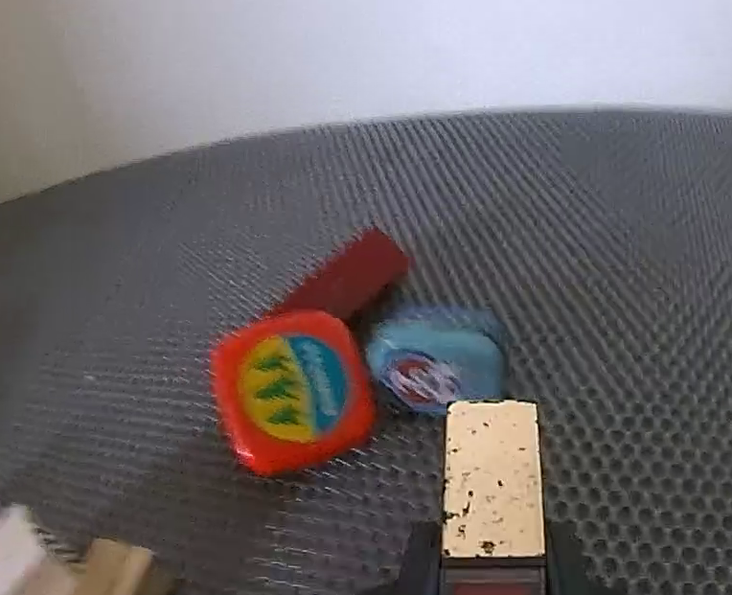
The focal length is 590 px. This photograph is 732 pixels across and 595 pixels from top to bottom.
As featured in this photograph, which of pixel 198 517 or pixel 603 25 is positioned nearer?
pixel 198 517

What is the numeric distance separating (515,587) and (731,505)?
0.07 meters

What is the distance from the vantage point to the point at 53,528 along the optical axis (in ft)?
0.55

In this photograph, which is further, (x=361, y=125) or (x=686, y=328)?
(x=361, y=125)

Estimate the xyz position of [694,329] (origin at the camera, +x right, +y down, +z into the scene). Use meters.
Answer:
(0.098, 0.008, 0.156)

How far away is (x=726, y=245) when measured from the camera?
180 mm

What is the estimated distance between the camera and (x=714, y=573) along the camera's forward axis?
103 mm

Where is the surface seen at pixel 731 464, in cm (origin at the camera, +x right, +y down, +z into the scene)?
(8.9, 4.0, 12.0)

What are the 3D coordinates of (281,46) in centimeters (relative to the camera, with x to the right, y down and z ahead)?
(-5.5, -14.6, 32.0)

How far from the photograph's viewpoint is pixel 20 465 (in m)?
0.20

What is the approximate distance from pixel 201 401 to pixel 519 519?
0.413ft

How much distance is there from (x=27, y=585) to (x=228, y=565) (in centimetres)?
7.9

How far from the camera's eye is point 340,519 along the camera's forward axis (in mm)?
144

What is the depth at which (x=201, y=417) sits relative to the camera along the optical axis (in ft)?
0.61

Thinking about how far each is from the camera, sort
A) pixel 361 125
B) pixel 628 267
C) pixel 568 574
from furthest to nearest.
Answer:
pixel 361 125, pixel 628 267, pixel 568 574

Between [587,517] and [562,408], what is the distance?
0.03 meters

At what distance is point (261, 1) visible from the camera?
305 millimetres

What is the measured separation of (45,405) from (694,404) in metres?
0.24

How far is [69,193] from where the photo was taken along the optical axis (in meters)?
0.41

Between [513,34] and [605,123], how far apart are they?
68mm

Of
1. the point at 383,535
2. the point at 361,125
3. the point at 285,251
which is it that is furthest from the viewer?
the point at 361,125

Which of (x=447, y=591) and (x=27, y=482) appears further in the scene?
(x=27, y=482)

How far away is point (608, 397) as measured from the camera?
148 mm
